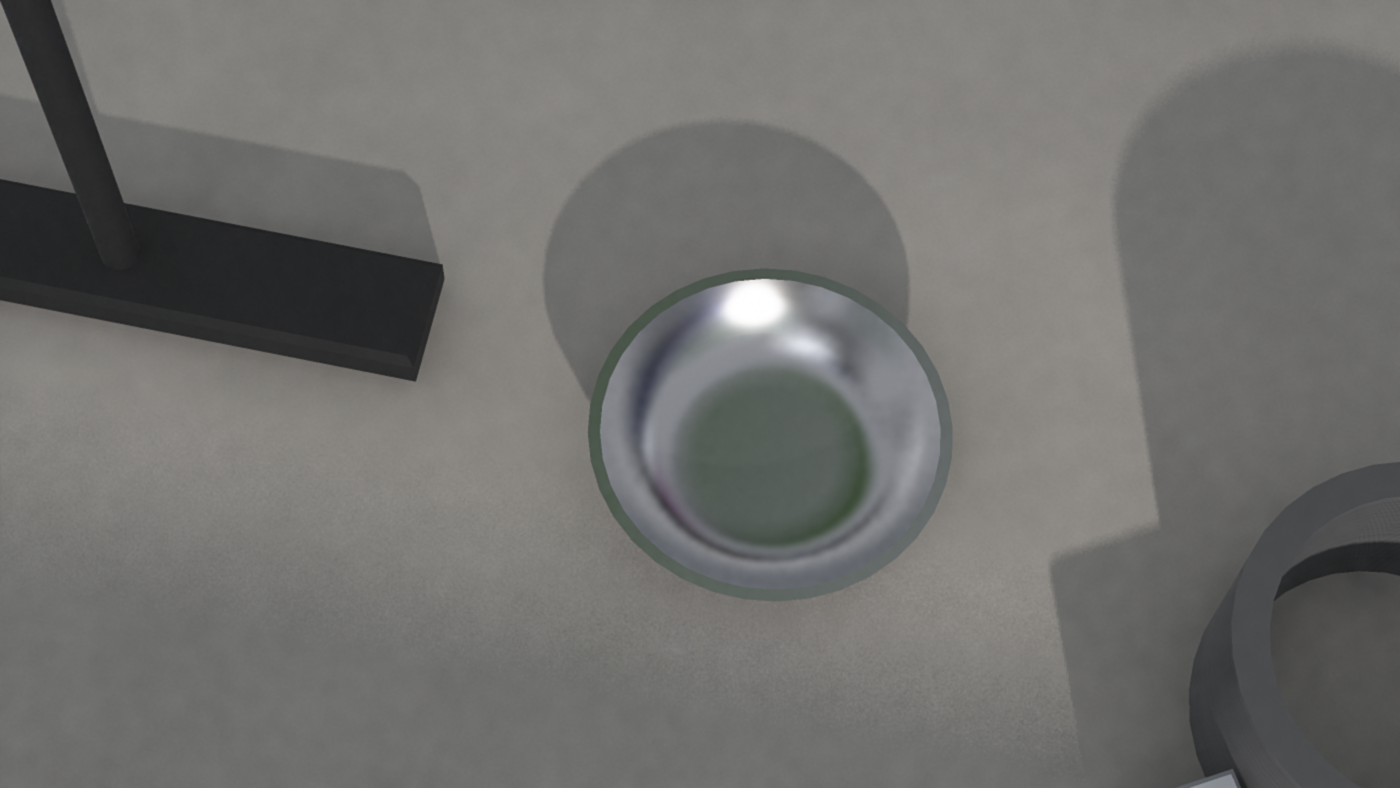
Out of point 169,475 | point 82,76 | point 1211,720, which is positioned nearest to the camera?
point 1211,720

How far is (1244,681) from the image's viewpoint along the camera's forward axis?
56.7 centimetres

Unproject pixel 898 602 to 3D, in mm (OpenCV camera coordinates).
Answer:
(49, 51, 624)

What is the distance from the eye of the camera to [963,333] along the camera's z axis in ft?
2.153

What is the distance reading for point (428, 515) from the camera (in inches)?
24.83

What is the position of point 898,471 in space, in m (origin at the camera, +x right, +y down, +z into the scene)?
(0.049, 0.019, 0.630)

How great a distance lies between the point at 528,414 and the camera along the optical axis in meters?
0.643

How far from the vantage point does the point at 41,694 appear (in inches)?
23.96

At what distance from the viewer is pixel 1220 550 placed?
0.632m

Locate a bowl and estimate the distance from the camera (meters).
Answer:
(770,434), 0.638 meters

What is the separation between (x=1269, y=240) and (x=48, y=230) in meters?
0.316

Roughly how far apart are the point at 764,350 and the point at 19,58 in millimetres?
217

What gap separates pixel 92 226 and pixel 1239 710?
29.7 centimetres

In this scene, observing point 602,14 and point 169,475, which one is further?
point 602,14

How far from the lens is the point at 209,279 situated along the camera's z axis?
0.644 meters

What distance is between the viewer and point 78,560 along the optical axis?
623 mm

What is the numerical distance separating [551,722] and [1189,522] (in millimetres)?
166
